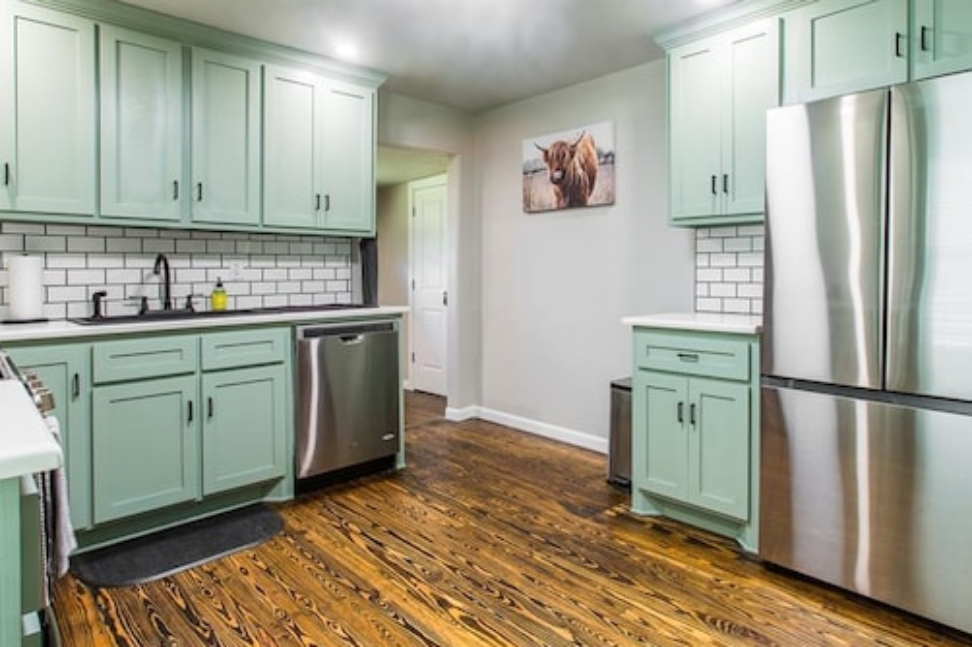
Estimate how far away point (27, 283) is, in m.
3.016
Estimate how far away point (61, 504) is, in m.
1.622
